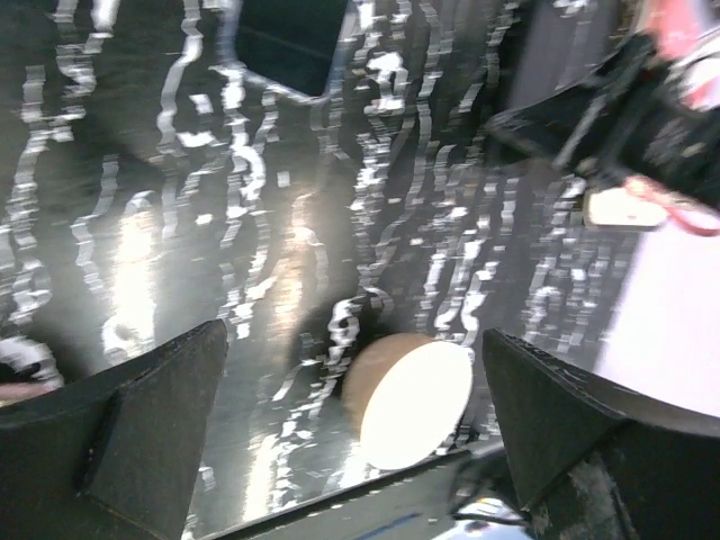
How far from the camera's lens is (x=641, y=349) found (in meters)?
0.751

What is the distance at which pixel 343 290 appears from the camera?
36.0 cm

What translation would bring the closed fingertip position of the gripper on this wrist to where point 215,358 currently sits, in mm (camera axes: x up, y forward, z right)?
(-7, -13, -43)

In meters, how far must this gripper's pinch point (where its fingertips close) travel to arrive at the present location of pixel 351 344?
0.238

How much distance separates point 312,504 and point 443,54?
41.6cm

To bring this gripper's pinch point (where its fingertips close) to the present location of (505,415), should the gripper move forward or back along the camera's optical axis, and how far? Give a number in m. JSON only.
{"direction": "back", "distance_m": 0.023}

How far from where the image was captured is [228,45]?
25.1cm

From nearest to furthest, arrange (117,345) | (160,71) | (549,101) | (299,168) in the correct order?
(160,71)
(117,345)
(299,168)
(549,101)

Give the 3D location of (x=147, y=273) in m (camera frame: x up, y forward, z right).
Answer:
(0.000, 0.264, -0.129)

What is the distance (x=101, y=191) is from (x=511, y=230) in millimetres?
385

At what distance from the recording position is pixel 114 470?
79 mm

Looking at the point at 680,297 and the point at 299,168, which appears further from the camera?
the point at 680,297

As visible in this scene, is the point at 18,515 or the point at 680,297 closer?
the point at 18,515

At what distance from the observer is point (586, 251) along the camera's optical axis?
23.40 inches

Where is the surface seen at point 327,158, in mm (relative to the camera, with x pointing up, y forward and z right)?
(83, 313, -24)

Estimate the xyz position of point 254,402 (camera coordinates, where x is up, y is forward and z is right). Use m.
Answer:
(-0.099, 0.340, -0.083)

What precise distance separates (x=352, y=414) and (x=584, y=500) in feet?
0.917

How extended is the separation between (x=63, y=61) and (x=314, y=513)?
16.01 inches

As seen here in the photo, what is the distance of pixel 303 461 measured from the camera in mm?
392

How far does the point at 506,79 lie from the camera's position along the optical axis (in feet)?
1.304

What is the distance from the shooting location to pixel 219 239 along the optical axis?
28.4 centimetres

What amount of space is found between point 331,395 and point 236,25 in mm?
288

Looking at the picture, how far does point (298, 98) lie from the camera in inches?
11.26

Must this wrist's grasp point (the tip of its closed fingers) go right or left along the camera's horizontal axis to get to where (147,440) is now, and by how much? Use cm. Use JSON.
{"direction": "left", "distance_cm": 4.3}

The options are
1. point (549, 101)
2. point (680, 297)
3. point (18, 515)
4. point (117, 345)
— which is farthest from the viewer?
point (680, 297)

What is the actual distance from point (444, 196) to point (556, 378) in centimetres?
31.6

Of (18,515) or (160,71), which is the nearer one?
(18,515)
